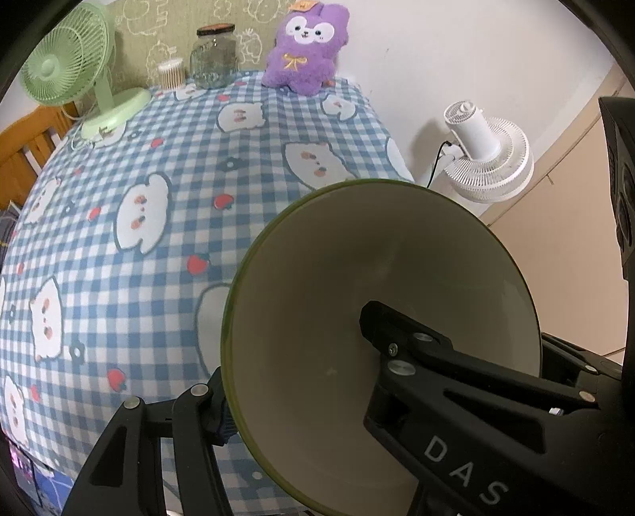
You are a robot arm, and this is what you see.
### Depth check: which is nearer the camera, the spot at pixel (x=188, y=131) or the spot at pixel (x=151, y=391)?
spot at pixel (x=151, y=391)

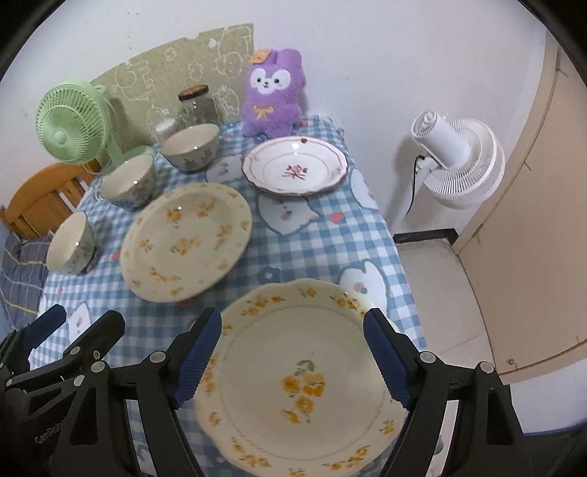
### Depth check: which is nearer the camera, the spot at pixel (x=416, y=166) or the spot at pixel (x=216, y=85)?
spot at pixel (x=216, y=85)

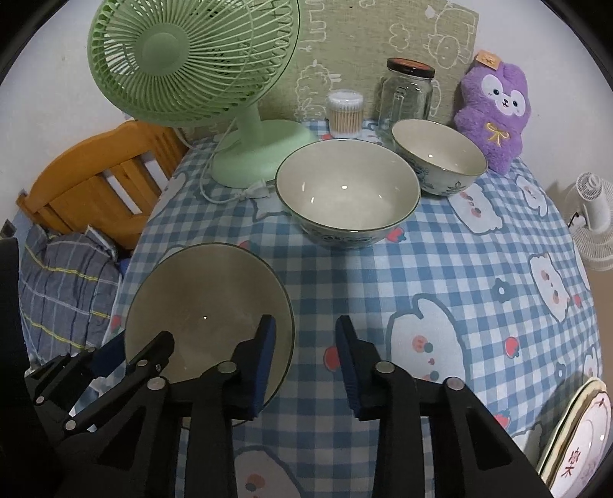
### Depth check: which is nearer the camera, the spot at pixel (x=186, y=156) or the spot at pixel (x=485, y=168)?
spot at pixel (x=485, y=168)

